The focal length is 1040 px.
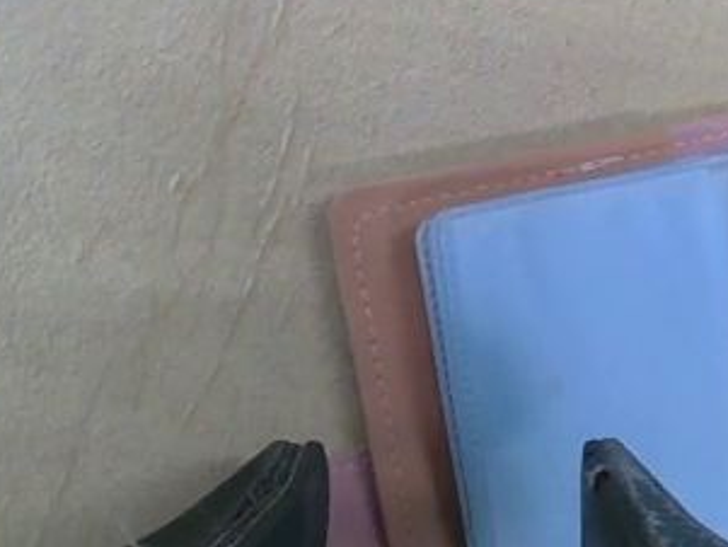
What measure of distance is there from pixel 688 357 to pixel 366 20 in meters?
0.077

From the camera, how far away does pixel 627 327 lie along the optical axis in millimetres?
168

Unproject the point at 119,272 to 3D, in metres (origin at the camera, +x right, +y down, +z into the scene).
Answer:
(-0.035, 0.000, 0.157)

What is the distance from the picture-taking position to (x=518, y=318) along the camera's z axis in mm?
162

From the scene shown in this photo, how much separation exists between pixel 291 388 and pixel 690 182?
73 mm

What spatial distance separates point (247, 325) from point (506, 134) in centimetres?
5.1

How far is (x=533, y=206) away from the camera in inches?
6.29

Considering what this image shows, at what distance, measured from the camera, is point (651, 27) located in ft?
0.556

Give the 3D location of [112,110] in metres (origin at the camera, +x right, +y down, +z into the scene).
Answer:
(-0.035, -0.023, 0.153)

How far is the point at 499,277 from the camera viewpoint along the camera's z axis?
15.9 cm

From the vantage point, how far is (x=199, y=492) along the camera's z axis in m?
0.165

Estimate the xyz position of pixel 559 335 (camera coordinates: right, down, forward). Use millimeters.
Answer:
(32, 10, 165)

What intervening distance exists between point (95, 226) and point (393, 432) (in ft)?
0.181

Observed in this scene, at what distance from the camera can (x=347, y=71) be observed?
160mm

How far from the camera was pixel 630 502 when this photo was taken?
110 millimetres

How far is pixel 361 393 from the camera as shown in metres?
0.167

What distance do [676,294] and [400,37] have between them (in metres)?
0.062
